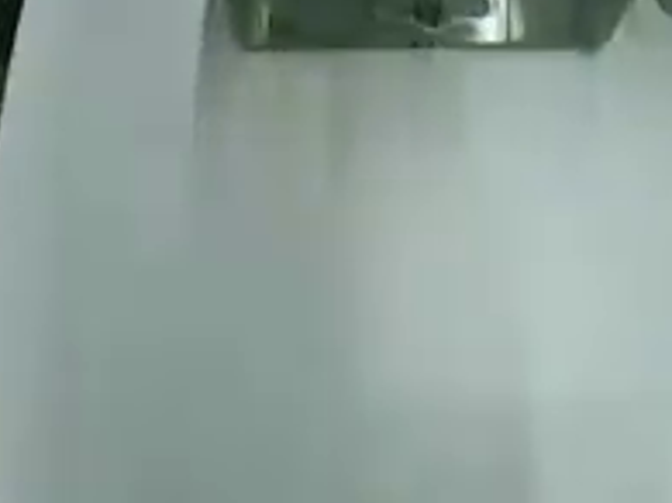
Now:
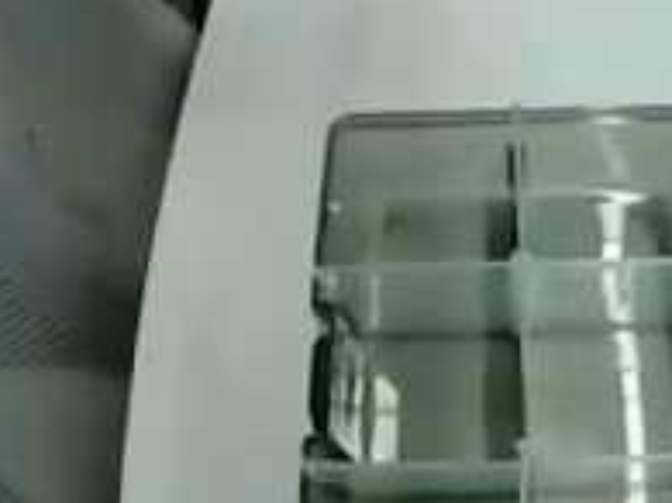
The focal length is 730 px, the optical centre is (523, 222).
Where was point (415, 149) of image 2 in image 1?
out of view
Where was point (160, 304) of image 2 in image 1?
out of view
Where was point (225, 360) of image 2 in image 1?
out of view
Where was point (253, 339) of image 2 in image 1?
out of view
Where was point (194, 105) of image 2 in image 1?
out of view
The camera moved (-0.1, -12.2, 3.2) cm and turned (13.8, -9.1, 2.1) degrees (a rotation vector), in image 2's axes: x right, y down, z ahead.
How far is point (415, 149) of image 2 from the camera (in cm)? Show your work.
Same point in image 1: out of view, so can't triangulate
Depth by eye ≈ 22.5 cm
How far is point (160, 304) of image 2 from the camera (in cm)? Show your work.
Same point in image 1: out of view, so can't triangulate
Depth by eye ≈ 23.5 cm
